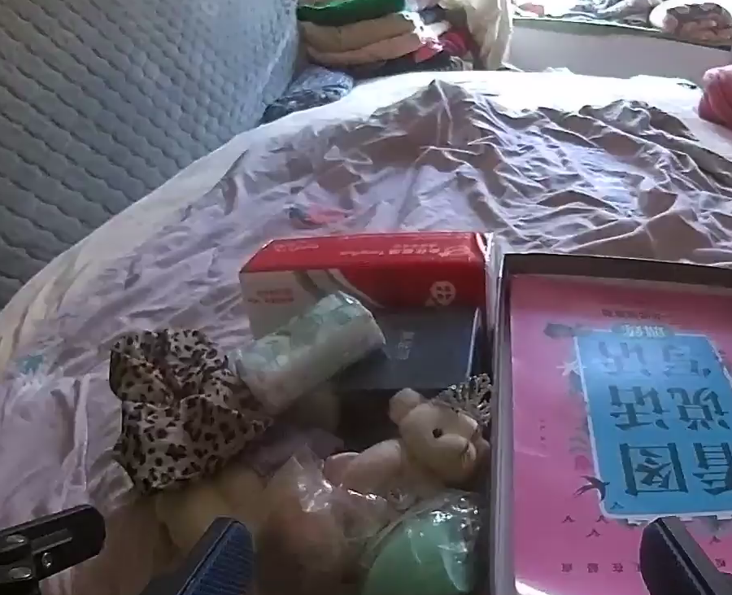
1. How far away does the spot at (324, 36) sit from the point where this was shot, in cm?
184.1 centimetres from the camera.
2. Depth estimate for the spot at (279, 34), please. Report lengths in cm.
It's 156.6 centimetres away.
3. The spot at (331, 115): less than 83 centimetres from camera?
no
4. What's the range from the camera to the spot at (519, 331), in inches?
About 14.1 inches from the camera.
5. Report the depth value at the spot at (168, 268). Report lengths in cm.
Somewhere near 55.7 centimetres.
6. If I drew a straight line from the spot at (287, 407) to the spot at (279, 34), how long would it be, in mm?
I get 1651 millimetres.
